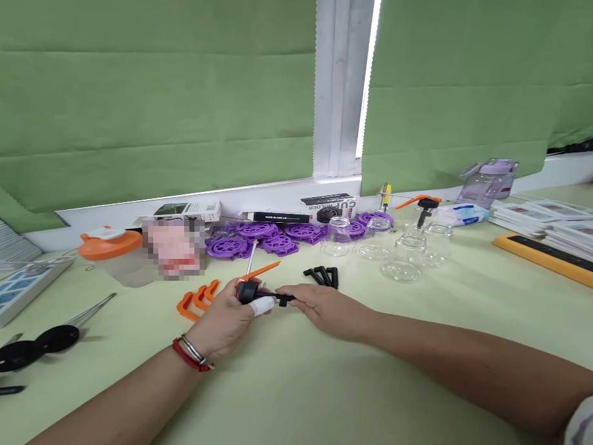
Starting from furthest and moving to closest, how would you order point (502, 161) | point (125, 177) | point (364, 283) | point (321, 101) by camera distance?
point (502, 161) > point (321, 101) > point (125, 177) > point (364, 283)

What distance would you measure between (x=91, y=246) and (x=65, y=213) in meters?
0.294

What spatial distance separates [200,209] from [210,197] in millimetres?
73

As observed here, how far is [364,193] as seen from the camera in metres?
0.646

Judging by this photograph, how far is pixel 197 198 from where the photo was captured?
53.9 cm

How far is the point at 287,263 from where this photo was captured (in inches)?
18.10

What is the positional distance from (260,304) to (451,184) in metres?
0.800

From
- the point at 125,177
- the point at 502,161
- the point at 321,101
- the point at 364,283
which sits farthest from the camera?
the point at 502,161

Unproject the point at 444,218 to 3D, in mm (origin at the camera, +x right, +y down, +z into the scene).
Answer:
(397, -13, 561)

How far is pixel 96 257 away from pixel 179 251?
12.7 cm

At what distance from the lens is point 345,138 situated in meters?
0.610

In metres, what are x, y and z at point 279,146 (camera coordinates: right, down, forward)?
(-0.045, -0.264, 0.539)

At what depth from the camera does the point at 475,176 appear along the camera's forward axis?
639mm

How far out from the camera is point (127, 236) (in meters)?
0.364

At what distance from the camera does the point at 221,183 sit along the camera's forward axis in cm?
55.4

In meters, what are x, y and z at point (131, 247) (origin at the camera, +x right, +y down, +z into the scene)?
(-0.304, 0.061, 0.373)

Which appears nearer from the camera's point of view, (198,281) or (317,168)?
(198,281)

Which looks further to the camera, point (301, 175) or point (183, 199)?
point (301, 175)

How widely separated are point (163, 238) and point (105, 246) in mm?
92

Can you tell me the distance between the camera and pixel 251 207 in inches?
24.06

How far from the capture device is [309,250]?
20.14 inches

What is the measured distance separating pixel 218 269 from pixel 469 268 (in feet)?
1.703

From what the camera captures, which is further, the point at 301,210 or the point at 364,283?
the point at 301,210
